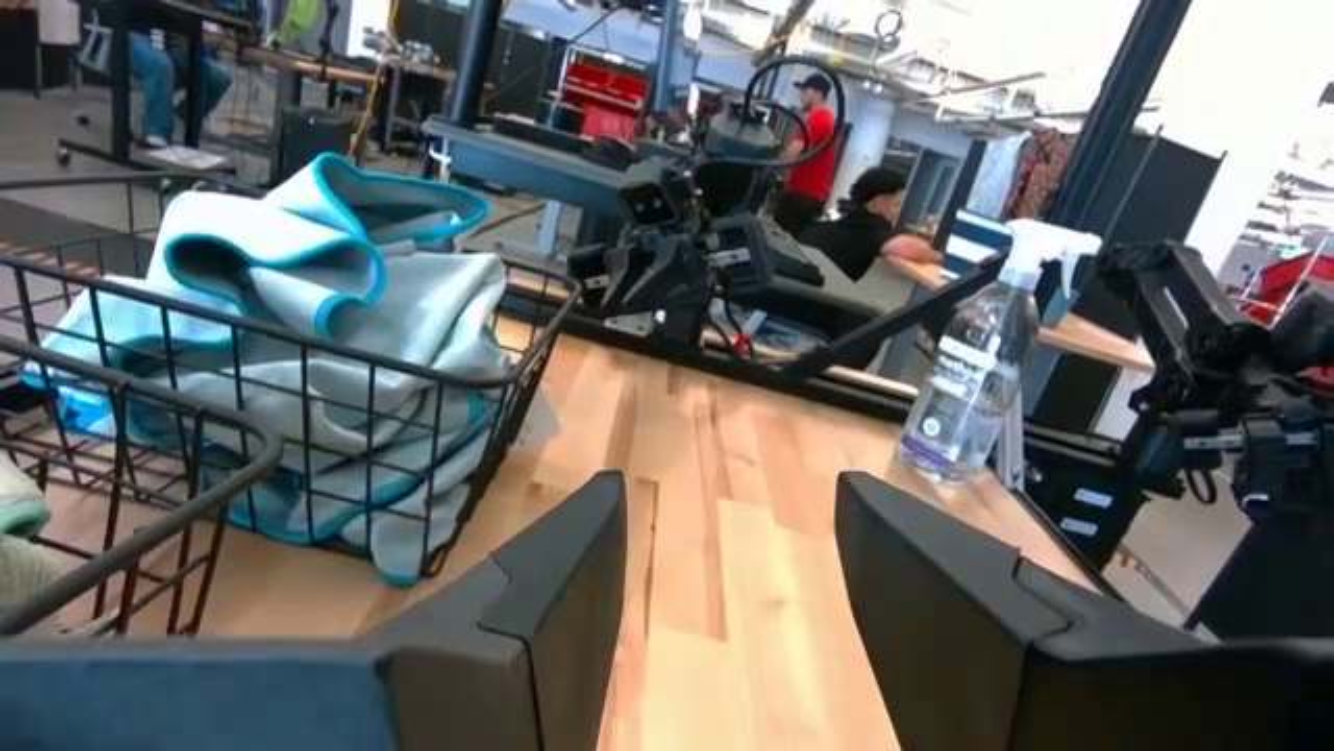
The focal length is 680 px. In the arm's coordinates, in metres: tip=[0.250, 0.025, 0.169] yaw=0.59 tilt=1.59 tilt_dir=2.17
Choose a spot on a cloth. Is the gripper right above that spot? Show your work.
Cloth: at (303, 259)
Where the gripper would land: below the image
Error right in the image ≈ -0.190 m
Error up in the image ≈ 0.237 m
Image right, in the arm's axes = (cos(yaw), sin(yaw)) = (cos(0.59), sin(0.59)) = (0.831, 0.556)
Image up, in the arm's axes = (-sin(yaw), cos(yaw)) = (-0.556, 0.831)
Move = error right * image right + error up * image up = -0.190 * (0.831, 0.556) + 0.237 * (-0.556, 0.831) = (-0.290, 0.091) m
Goal = tip + move = (0.250, 0.025) + (-0.290, 0.091) = (-0.040, 0.116) m
Distance to move = sqrt((-0.290)^2 + 0.091^2) = 0.304 m
Lined up (within 0.02 m)? 0.304 >= 0.02, so no
